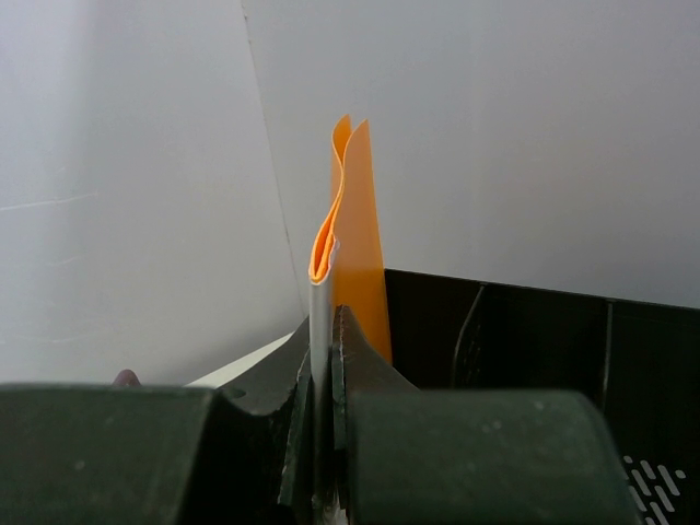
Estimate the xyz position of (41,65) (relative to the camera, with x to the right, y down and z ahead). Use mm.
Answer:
(-356, -235, 488)

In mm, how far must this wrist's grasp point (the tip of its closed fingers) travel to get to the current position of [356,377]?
65

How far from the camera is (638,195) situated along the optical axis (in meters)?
0.299

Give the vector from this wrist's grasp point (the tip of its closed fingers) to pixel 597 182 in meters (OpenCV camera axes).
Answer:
(0.192, -0.082, 0.170)

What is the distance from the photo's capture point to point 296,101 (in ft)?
1.926

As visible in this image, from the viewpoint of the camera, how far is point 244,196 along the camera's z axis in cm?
68.3

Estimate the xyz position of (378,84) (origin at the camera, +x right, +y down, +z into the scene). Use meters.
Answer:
(0.031, -0.200, 0.463)

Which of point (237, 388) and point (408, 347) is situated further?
point (408, 347)

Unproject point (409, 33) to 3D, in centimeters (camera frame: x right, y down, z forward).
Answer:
(5.7, -22.7, 41.0)

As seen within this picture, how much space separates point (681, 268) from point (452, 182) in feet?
0.683

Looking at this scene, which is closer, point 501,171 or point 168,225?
point 501,171

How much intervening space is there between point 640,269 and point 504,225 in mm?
118

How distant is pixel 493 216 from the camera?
16.05 inches

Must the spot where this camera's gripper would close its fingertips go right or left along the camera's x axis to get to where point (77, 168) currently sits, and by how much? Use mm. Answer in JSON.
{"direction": "left", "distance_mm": 340}

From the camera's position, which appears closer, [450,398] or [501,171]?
[450,398]

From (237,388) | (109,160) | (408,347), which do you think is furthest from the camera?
(109,160)

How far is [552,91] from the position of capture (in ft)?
1.062

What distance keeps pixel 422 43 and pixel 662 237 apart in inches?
10.46

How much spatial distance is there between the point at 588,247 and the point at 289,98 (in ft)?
1.438

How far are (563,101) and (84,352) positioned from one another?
65.8 cm

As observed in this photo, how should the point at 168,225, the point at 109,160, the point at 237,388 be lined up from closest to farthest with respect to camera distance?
the point at 237,388 → the point at 109,160 → the point at 168,225

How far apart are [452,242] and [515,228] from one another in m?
0.082

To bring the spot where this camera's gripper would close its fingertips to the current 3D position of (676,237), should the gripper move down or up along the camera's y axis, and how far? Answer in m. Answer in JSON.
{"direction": "up", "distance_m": 0.038}

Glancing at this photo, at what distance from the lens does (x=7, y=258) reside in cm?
52.1

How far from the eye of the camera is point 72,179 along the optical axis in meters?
0.538

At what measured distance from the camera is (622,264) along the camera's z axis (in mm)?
325

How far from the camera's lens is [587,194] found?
32.8 centimetres
